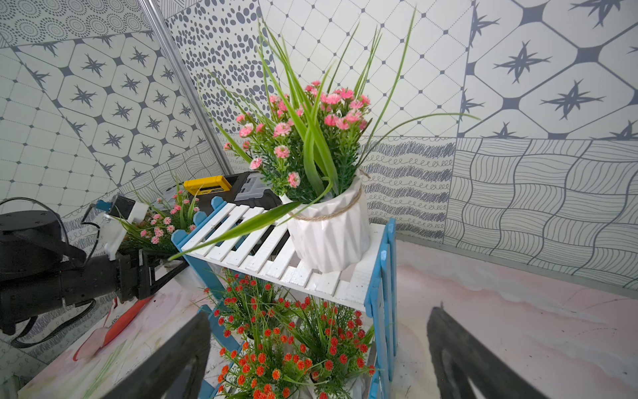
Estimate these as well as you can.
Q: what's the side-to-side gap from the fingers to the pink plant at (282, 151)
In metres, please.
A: left: 0.023
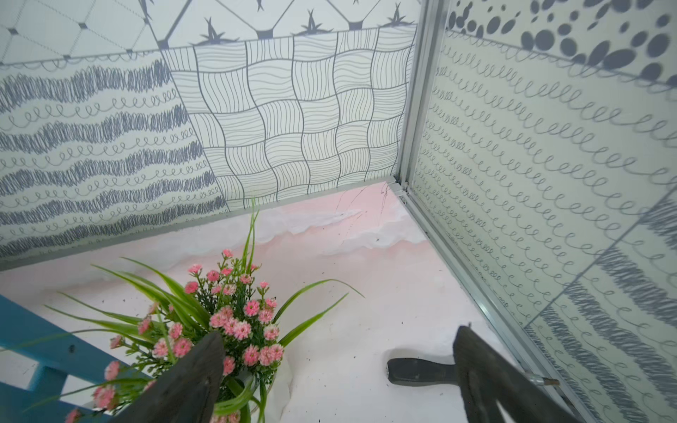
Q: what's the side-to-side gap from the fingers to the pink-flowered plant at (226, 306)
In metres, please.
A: left: 0.083
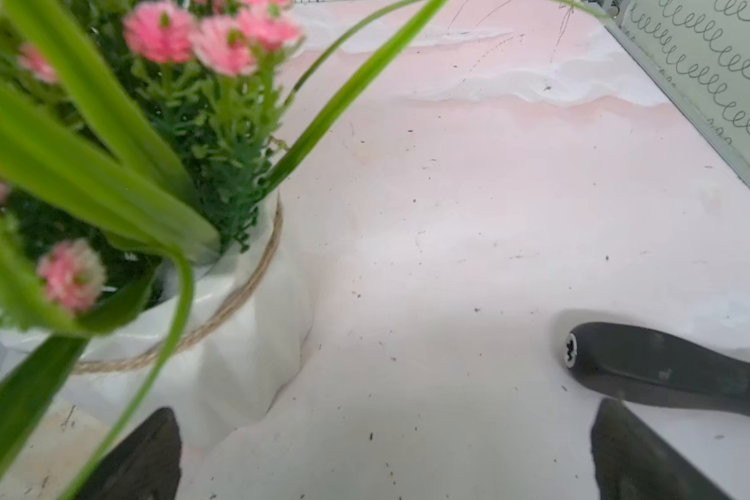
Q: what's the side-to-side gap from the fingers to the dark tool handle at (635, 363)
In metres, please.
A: right: 0.096
